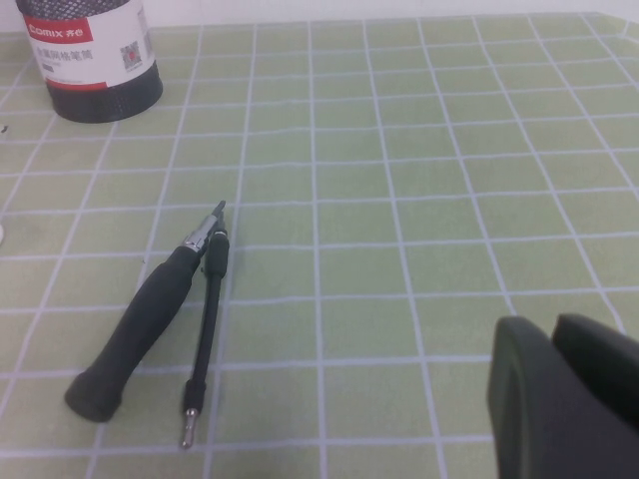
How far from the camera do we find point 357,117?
44.9cm

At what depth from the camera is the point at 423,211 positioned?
0.37 m

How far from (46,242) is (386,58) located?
315mm

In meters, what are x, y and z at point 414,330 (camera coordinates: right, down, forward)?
(0.052, 0.042, 0.301)

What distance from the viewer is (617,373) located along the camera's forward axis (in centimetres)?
9.2

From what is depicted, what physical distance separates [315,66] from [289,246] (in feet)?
0.73

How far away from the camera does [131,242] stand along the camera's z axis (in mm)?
355

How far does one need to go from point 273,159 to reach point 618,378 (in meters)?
0.34

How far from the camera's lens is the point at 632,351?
0.323 ft

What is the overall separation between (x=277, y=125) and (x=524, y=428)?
0.37m

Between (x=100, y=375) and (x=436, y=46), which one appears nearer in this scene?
(x=100, y=375)

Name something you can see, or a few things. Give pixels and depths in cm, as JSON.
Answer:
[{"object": "screwdriver", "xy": [145, 323], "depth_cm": 29.0}]

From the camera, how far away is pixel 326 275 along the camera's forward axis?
0.33 metres

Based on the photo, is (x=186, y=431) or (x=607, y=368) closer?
(x=607, y=368)

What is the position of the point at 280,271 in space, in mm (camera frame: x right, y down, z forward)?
(-17, 14, 334)

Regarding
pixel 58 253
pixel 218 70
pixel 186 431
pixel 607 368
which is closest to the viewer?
pixel 607 368

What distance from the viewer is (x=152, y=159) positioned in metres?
0.42

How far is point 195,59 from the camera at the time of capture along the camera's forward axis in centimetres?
52.3
